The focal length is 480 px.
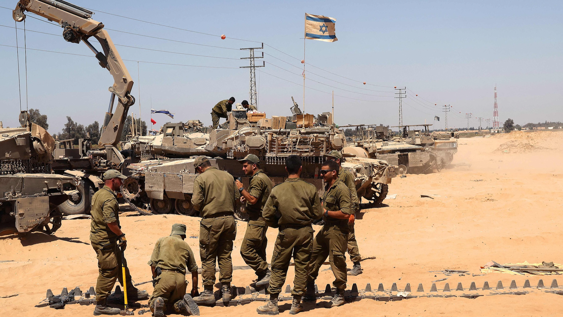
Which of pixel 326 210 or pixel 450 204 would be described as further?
pixel 450 204

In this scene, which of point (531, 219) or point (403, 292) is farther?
point (531, 219)

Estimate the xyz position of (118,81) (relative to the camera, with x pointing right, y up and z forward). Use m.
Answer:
(-5.69, 2.68, 16.75)

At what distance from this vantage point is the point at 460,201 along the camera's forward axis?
55.3 ft

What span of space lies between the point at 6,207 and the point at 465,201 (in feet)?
46.3

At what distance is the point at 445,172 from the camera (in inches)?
1204

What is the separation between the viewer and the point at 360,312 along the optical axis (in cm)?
612

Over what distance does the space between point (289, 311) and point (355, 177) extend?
350 inches

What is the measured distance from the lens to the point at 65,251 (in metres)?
10.9

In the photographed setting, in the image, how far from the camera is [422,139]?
3356 centimetres

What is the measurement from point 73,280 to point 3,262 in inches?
104

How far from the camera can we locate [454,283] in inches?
280

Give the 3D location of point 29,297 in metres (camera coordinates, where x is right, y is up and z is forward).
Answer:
(-3.96, -2.17, 7.55)

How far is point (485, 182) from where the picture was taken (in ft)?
75.8

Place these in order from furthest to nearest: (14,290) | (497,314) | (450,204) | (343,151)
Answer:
1. (343,151)
2. (450,204)
3. (14,290)
4. (497,314)

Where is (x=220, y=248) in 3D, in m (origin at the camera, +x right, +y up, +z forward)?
(-0.89, -1.32, 7.03)

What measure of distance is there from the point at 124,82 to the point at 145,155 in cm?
412

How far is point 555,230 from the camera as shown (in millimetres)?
11297

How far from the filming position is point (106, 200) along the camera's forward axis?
21.3 ft

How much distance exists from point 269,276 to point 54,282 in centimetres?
398

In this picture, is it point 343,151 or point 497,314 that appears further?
point 343,151

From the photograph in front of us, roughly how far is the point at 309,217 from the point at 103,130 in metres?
13.0

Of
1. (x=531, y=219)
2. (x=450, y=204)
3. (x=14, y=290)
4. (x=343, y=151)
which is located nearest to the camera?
(x=14, y=290)
